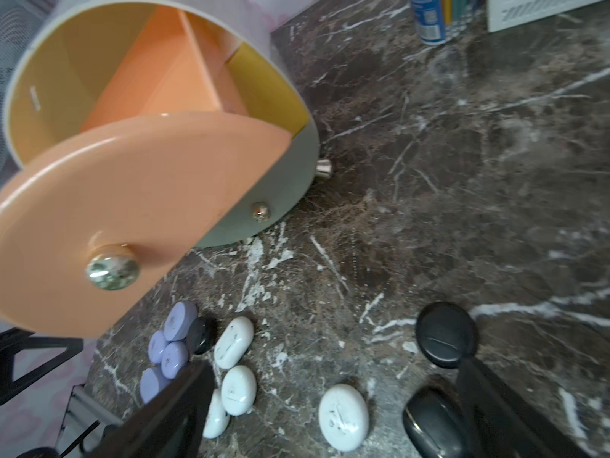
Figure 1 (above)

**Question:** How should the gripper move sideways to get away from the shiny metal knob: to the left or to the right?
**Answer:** Right.

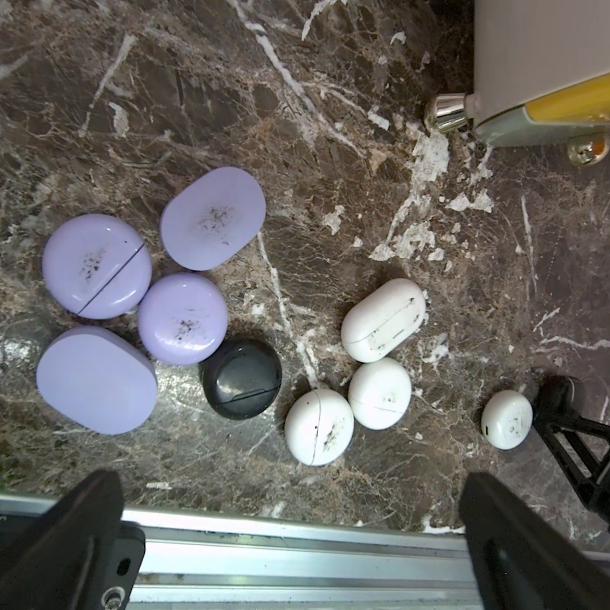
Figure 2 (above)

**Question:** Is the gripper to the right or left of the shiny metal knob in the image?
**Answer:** Left.

